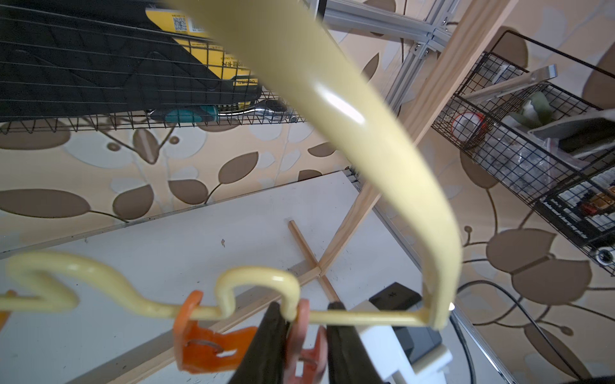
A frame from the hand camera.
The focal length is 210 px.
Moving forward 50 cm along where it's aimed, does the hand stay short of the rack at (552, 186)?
no

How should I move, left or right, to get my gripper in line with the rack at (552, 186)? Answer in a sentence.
The rack at (552, 186) is positioned to the gripper's right.

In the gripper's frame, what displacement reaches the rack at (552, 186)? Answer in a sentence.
In the end effector's frame, the offset from the fingertips to the rack at (552, 186) is 33.1 cm right, 3.6 cm down and 19.8 cm forward.

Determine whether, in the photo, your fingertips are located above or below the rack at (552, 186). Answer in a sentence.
The fingertips appear below the rack at (552, 186) in the photo.

